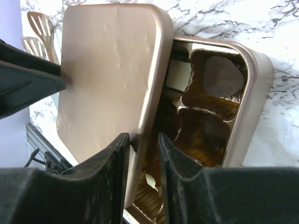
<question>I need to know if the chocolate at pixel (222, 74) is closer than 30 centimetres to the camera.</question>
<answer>Yes</answer>
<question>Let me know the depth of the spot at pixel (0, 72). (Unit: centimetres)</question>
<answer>18.8</answer>
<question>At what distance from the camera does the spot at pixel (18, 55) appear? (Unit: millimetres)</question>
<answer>237</answer>
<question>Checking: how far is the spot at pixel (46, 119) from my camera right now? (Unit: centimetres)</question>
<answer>50.6</answer>
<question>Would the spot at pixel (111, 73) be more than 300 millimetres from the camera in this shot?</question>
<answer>No</answer>
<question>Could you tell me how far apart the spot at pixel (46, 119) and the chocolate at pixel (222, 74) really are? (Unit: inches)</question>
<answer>19.9</answer>
